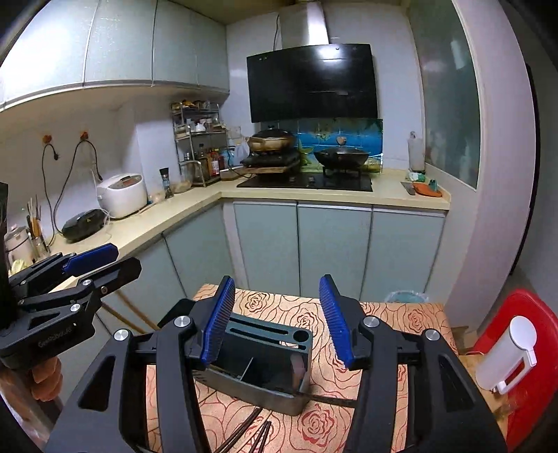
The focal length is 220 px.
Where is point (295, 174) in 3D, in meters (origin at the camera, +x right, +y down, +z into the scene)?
(0.118, -0.344, 1.335)

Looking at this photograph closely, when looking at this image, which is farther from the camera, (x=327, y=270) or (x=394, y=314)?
(x=327, y=270)

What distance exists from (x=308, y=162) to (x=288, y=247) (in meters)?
0.680

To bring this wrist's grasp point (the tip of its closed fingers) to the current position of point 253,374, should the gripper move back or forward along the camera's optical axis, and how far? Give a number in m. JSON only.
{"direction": "forward", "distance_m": 0.127}

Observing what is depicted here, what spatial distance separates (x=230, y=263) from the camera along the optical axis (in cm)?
136.1

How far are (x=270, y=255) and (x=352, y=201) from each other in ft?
1.848

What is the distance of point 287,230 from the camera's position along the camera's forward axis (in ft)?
3.698

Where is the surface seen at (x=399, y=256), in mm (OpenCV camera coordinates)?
(624, 145, 960)

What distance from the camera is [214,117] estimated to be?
143.1 centimetres

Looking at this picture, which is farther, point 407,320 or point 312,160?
point 312,160

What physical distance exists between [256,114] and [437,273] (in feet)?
4.844

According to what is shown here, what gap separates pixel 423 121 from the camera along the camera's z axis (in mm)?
1043

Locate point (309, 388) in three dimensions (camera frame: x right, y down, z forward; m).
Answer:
(0.056, 0.279, 0.296)

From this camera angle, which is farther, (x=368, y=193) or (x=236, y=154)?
(x=236, y=154)

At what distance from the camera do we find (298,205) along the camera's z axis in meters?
1.047

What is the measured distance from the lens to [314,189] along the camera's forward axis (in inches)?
41.18

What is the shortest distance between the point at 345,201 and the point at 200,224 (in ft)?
2.375

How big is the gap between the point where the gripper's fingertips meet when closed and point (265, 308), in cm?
40.0

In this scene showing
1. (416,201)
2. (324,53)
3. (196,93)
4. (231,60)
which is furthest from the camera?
(231,60)

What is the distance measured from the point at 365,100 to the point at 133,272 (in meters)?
1.403

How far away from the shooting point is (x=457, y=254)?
649mm

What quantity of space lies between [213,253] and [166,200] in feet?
1.393

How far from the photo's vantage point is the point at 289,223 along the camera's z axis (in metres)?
1.105

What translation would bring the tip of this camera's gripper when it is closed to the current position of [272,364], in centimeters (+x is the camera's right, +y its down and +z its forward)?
(-0.7, 14.7, 12.0)

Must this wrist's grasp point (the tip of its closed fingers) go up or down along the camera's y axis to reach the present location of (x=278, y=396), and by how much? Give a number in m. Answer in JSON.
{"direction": "down", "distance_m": 0.171}

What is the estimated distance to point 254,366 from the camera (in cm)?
25.9

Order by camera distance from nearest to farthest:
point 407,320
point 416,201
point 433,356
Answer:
point 433,356, point 407,320, point 416,201
